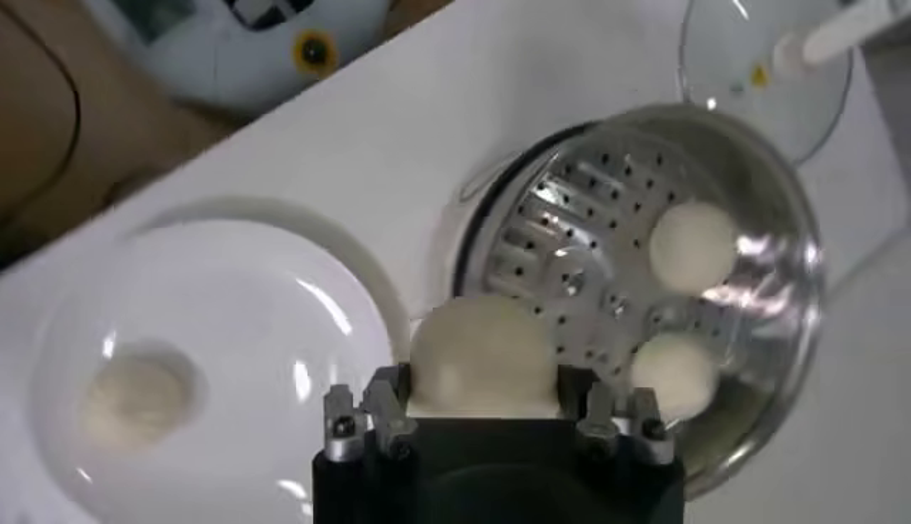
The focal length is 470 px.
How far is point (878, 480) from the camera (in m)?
0.653
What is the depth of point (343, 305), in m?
0.467
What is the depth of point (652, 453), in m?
0.148
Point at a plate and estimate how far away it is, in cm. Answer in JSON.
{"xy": [222, 296], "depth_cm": 44.7}
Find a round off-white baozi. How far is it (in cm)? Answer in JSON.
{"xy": [693, 234], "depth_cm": 38.0}
